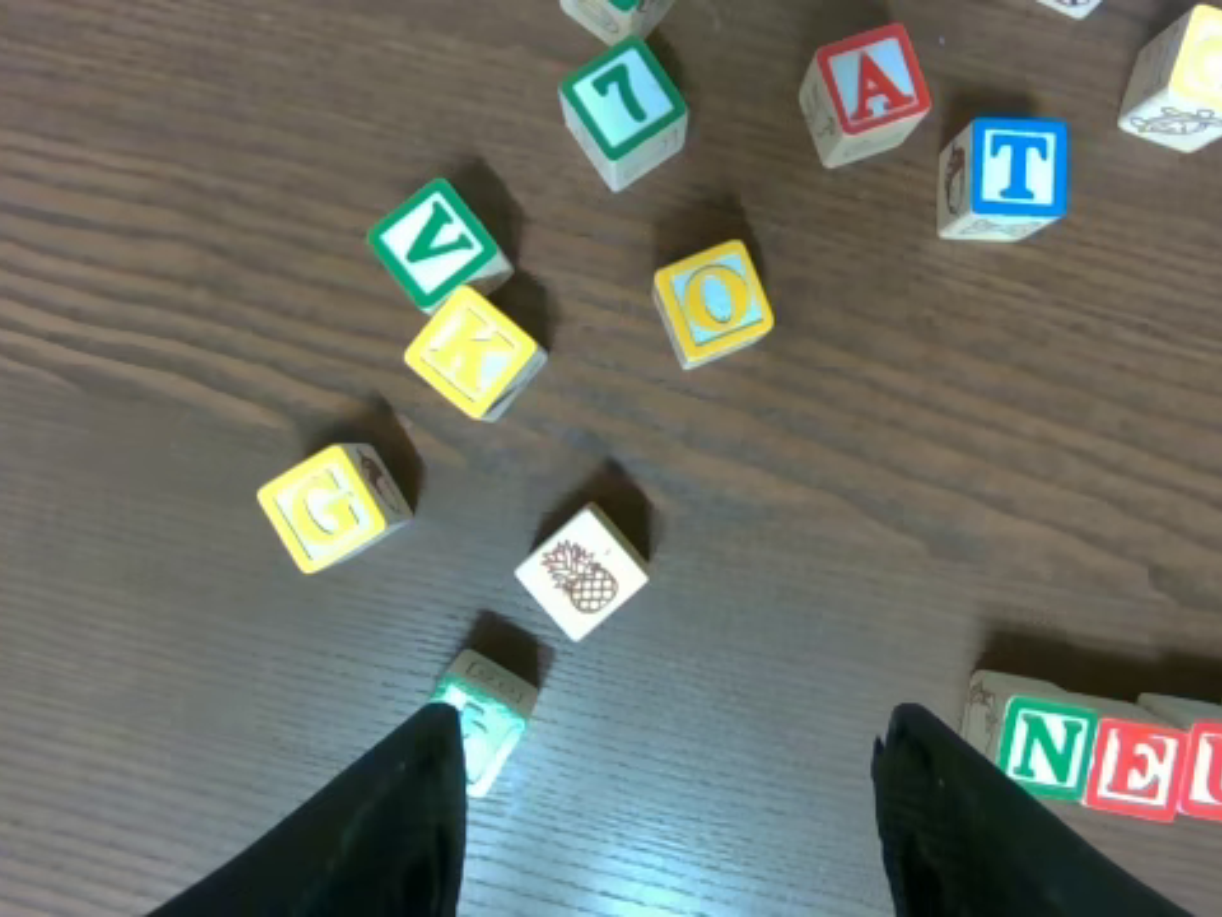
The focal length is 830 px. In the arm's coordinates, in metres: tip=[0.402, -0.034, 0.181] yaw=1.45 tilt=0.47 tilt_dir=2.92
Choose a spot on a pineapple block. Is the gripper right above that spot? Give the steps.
Pineapple block: pixel (584, 574)
Spot straight below the gripper: (636, 578)
Offset right in the picture ≈ -0.016 m
Offset up in the picture ≈ 0.001 m
Picture right, in the arm's axes = (cos(yaw), sin(yaw)) = (cos(1.45), sin(1.45)) = (0.121, 0.993)
Picture up, in the arm's axes = (-sin(yaw), cos(yaw)) = (-0.993, 0.121)
Move = offset right × picture right + offset up × picture up = -0.016 × (0.121, 0.993) + 0.001 × (-0.993, 0.121) = (-0.003, -0.016) m
Target = tip + move = (0.402, -0.034) + (-0.003, -0.016) = (0.399, -0.050) m
Distance to move = √((-0.003)² + (-0.016)²) = 0.016 m
Lined up (within 0.02 m)? 0.016 < 0.02, so yes
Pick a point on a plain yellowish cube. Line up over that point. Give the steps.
Plain yellowish cube: pixel (474, 355)
Spot straight below the gripper: (636, 578)
Offset right in the picture ≈ -0.049 m
Offset up in the picture ≈ 0.067 m
Picture right, in the arm's axes = (cos(yaw), sin(yaw)) = (cos(1.45), sin(1.45)) = (0.121, 0.993)
Picture up, in the arm's axes = (-sin(yaw), cos(yaw)) = (-0.993, 0.121)
Move = offset right × picture right + offset up × picture up = -0.049 × (0.121, 0.993) + 0.067 × (-0.993, 0.121) = (-0.072, -0.041) m
Target = tip + move = (0.402, -0.034) + (-0.072, -0.041) = (0.330, -0.075) m
Distance to move = √((-0.072)² + (-0.041)²) = 0.083 m
Already lined up (within 0.02 m)? 0.083 ≥ 0.02, so no
